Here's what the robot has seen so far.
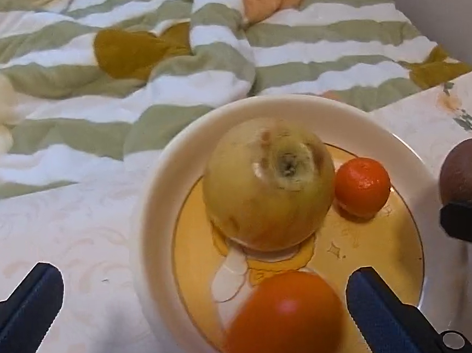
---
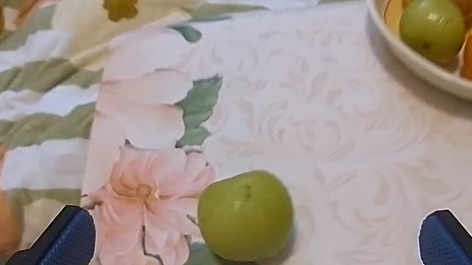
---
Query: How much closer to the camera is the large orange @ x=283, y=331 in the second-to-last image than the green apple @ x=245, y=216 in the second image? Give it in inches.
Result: 2.7 inches.
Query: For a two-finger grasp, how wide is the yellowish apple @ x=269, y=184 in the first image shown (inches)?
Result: 2.6 inches.
